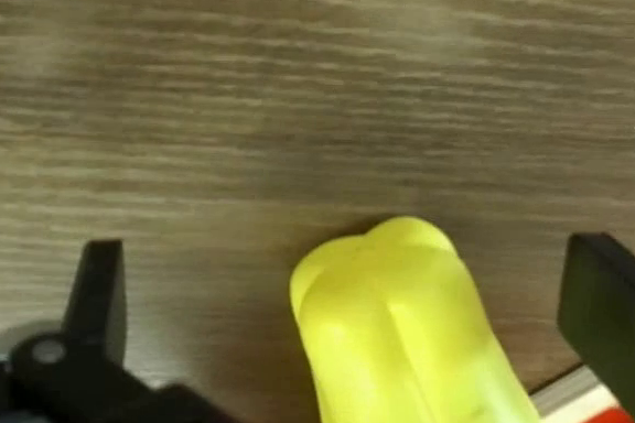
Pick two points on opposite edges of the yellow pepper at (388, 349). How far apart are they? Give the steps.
True span ≈ 4.0 cm
Edges: (311, 370), (489, 323)
Span in the image = √((489 − 311)² + (370 − 323)²) = 184 px
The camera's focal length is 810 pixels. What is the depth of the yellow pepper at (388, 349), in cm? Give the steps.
Depth = focal length × true span ÷ span in the image = 810 × 4.0 ÷ 184 = 17.6 cm
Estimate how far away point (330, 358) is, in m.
0.176
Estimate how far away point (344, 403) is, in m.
0.171
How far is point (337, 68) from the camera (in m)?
0.183
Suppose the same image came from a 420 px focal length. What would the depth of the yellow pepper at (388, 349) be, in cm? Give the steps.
Depth = focal length × true span ÷ span in the image = 420 × 4.0 ÷ 184 = 9.1 cm
